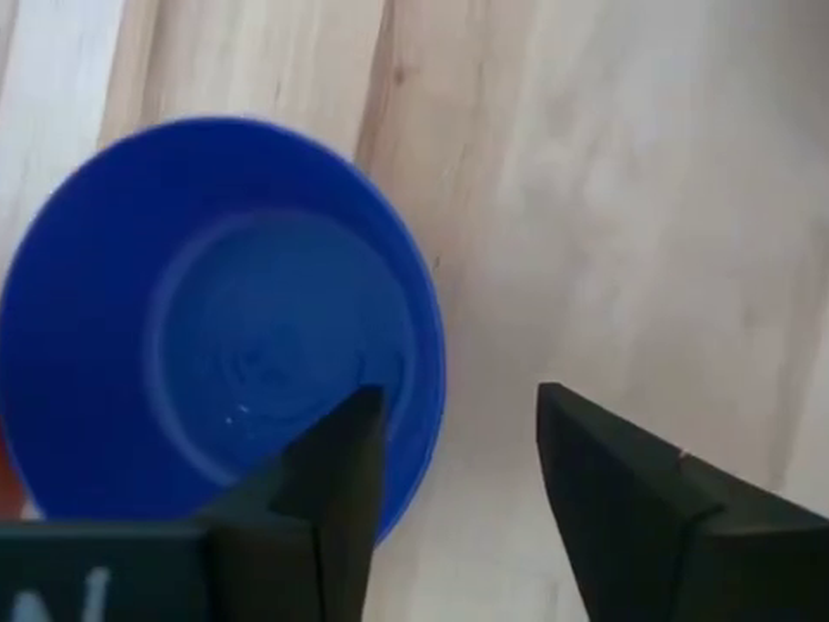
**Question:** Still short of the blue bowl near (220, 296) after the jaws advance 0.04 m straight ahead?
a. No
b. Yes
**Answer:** b

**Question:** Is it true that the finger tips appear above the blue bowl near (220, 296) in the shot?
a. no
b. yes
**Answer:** a

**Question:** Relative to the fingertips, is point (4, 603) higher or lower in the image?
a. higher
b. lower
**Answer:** b

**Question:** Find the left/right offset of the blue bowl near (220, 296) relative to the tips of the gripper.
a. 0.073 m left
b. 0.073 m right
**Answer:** a

